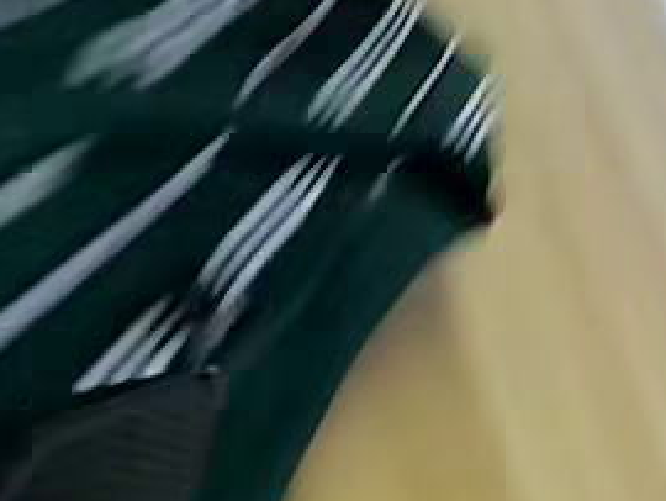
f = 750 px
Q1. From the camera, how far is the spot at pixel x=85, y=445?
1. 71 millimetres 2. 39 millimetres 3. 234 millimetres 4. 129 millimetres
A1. 1

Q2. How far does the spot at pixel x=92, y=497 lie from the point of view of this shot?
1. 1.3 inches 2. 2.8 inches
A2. 2

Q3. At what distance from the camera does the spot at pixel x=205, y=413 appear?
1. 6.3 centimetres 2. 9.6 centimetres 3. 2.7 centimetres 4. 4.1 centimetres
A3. 2

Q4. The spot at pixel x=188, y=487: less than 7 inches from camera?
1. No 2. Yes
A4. 2

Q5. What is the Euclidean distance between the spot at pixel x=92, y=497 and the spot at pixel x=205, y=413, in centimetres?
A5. 2.5 centimetres

